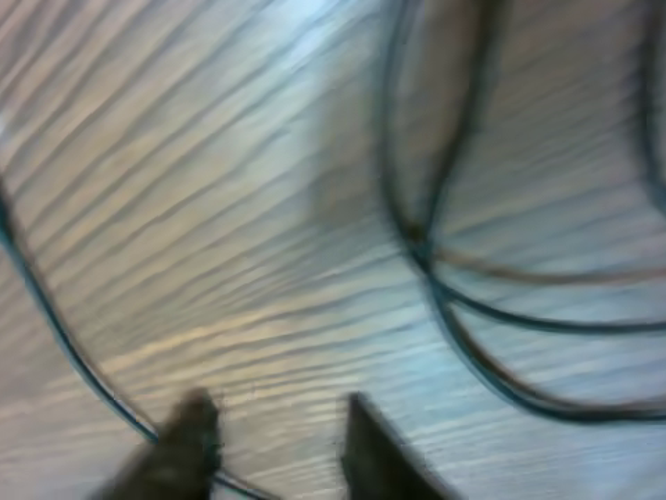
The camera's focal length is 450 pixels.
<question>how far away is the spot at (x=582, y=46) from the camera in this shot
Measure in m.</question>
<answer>Looks like 0.113 meters.</answer>
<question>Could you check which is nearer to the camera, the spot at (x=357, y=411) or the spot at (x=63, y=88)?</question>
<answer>The spot at (x=357, y=411), I think.</answer>
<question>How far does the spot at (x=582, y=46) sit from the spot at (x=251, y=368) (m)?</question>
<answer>Estimated: 0.155 meters.</answer>
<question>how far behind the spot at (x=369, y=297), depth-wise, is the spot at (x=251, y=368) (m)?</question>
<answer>Something like 0.028 meters.</answer>
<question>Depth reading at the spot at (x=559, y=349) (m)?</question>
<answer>I'd say 0.157 meters.</answer>
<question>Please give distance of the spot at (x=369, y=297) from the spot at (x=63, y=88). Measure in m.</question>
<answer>It comes to 0.124 meters.</answer>
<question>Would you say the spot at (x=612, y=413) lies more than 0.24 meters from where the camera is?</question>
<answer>No.</answer>
